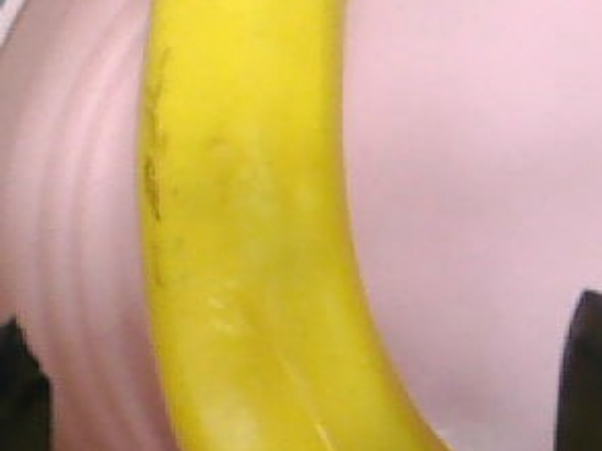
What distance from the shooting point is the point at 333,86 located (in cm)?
18.1

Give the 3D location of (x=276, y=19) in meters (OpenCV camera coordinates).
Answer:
(-0.004, -0.037, 0.176)

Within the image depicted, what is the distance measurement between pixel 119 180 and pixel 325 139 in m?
0.050

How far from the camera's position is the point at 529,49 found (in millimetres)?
224

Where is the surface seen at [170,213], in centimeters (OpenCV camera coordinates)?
(-2.2, -0.2, 17.2)

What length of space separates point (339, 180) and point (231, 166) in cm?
2.1

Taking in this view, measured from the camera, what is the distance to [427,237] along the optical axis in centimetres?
21.1

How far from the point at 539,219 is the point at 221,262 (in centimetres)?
8.0

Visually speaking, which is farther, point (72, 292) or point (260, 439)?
point (72, 292)

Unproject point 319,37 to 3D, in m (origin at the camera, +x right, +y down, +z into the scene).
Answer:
(0.003, -0.034, 0.179)

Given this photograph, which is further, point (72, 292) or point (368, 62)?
point (368, 62)

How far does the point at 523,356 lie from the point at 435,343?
1.8 cm

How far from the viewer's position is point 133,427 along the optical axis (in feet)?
0.623

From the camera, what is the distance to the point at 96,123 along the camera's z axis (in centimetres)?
20.2

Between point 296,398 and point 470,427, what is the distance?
52 millimetres

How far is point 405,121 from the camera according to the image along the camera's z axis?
0.712 feet

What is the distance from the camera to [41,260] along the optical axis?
0.190 meters

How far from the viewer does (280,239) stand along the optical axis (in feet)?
0.553

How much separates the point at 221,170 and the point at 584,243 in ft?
0.285

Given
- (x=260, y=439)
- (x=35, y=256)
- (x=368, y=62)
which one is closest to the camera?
(x=260, y=439)

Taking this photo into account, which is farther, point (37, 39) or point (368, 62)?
point (368, 62)

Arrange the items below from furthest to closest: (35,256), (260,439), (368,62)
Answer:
1. (368,62)
2. (35,256)
3. (260,439)

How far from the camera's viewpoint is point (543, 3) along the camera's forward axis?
226 mm
